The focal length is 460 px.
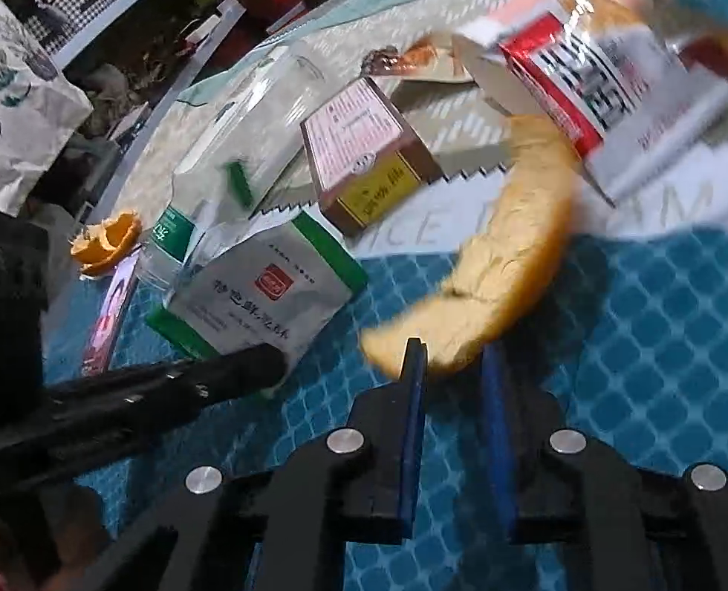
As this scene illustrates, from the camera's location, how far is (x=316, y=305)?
20.1 cm

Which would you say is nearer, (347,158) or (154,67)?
(347,158)

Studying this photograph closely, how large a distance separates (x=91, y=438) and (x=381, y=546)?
102 millimetres

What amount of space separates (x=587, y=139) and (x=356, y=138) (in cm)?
12.9

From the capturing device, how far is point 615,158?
0.141 m

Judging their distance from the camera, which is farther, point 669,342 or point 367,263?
point 367,263

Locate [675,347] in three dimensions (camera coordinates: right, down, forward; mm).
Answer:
(88, 17, 108)

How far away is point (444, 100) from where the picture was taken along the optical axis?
253 millimetres

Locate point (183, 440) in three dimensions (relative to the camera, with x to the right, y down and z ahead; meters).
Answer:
(-0.109, 0.086, 0.247)

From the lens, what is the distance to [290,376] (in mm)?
210

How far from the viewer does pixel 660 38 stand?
0.121 m

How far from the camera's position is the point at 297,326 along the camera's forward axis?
201mm

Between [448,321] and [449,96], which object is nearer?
[448,321]

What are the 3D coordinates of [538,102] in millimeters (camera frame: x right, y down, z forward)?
(65, -73, 154)

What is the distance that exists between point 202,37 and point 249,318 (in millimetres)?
1746

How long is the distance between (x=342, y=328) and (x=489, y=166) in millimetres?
99

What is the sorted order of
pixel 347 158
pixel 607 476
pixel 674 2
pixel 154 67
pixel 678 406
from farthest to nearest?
1. pixel 154 67
2. pixel 347 158
3. pixel 674 2
4. pixel 678 406
5. pixel 607 476

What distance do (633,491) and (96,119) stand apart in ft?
5.216

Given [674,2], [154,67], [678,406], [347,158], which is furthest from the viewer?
[154,67]

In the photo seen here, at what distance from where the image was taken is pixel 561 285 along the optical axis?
0.469 feet

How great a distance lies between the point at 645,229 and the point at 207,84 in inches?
30.22

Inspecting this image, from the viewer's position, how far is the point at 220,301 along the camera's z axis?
183mm

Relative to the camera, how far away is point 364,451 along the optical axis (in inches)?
3.05
